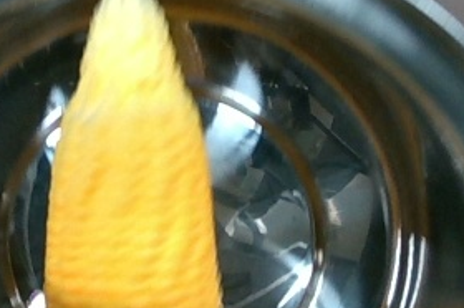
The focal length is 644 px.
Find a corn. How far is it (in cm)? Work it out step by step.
Location: (129, 239)
Endpoints: (46, 230), (214, 230)
Span in the image = 214 - 46 = 168 px
Real span ≈ 5.0 cm
Distance = focal length × real span / span in the image = 644 × 5.0 / 168 = 19.2 cm
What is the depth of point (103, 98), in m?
0.186
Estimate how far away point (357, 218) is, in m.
0.249
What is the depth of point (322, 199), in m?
0.252
